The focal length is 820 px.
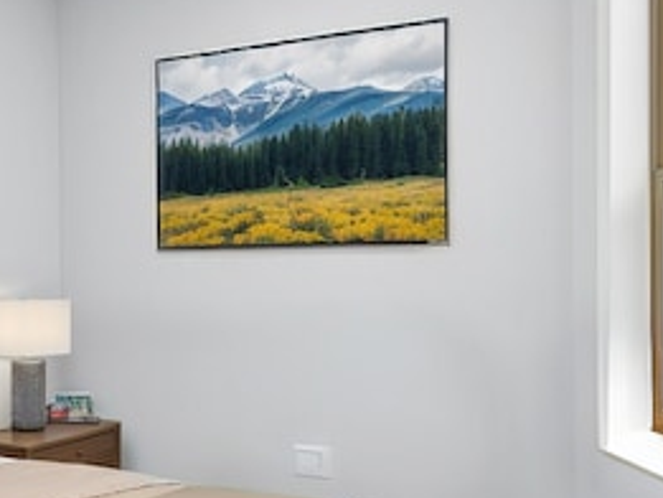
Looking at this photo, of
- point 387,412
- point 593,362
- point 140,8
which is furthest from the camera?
point 140,8

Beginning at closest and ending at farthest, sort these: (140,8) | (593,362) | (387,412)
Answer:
(593,362), (387,412), (140,8)

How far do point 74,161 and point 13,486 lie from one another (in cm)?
213

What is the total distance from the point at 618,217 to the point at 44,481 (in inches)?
81.6

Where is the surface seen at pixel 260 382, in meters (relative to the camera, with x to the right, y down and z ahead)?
(-0.32, 0.61, 3.69)

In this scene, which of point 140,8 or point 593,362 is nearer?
point 593,362

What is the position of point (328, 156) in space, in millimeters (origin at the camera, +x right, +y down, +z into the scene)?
(-7, -396, 3609)

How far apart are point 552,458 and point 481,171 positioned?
1.17 m

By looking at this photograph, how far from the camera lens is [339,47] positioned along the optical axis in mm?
3594

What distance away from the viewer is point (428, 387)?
11.0ft

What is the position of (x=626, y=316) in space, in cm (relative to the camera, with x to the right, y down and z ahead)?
(103, 24, 283)

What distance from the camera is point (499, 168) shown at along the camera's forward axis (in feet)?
10.8

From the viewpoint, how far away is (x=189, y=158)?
154 inches

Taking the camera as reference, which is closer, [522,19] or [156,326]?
[522,19]

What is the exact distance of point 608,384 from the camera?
2820mm

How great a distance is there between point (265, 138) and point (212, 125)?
289mm

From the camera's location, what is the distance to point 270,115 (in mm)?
3752

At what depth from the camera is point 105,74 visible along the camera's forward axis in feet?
13.6

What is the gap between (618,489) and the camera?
8.97ft

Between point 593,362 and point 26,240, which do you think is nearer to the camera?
point 593,362

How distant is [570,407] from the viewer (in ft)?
10.2

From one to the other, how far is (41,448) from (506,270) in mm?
1993

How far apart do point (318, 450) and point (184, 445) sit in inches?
27.6
